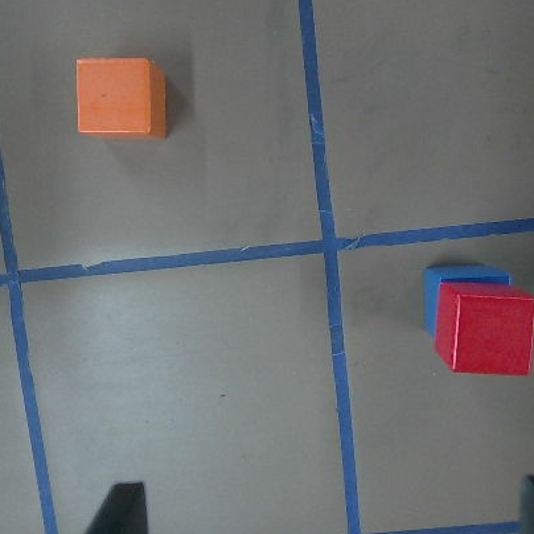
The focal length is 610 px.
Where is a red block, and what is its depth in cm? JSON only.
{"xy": [485, 320], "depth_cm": 36.8}
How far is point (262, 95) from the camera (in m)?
0.451
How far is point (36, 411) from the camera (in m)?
0.488
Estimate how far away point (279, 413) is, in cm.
48.2
